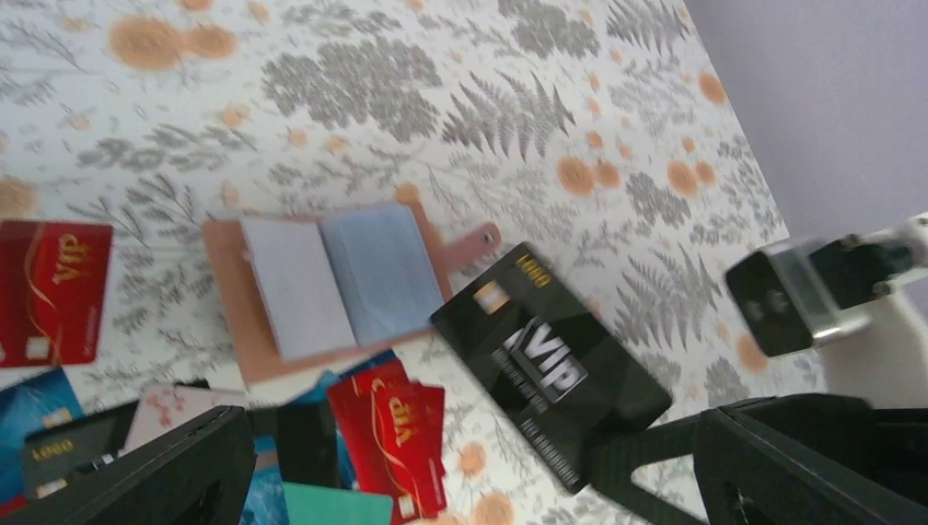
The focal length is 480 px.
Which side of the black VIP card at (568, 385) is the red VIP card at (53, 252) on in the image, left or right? Left.
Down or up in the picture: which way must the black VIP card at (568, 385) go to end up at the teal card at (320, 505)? Down.
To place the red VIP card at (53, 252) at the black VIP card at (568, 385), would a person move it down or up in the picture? Down.
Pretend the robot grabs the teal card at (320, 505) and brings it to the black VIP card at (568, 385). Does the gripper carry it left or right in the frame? Right.
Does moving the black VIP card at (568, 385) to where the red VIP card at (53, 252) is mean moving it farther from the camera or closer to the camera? Farther.
